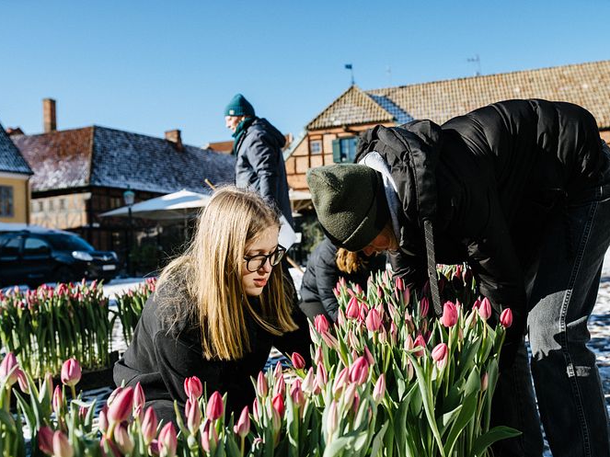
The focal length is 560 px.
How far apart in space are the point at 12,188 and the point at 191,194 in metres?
12.2

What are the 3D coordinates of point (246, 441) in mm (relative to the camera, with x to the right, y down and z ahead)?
(-148, 537, 1413)

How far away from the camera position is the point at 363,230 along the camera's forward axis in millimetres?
1825

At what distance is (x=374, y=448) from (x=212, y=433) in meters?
0.32

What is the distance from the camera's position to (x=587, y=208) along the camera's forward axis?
1945 mm

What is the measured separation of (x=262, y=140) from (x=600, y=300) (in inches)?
204

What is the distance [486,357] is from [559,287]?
0.53m

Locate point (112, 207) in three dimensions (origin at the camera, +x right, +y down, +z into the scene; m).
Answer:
(-9.17, -1.01, 26.83)

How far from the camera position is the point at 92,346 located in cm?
409

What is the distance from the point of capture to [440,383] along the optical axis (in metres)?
1.34

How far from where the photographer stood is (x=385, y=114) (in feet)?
73.3

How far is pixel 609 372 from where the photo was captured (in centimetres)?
359

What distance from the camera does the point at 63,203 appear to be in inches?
1053

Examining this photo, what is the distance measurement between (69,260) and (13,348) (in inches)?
420

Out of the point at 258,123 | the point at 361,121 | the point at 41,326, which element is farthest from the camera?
the point at 361,121

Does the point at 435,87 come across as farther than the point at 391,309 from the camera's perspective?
Yes

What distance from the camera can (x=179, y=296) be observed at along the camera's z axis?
1941 mm

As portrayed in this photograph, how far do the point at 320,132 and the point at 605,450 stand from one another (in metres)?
21.5

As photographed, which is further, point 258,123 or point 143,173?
point 143,173

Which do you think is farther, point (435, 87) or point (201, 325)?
point (435, 87)

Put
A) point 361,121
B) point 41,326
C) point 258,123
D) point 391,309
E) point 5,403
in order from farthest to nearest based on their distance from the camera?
1. point 361,121
2. point 258,123
3. point 41,326
4. point 391,309
5. point 5,403

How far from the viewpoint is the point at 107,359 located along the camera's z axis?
408 cm

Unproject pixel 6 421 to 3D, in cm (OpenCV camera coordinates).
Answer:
(-51, 33, 96)
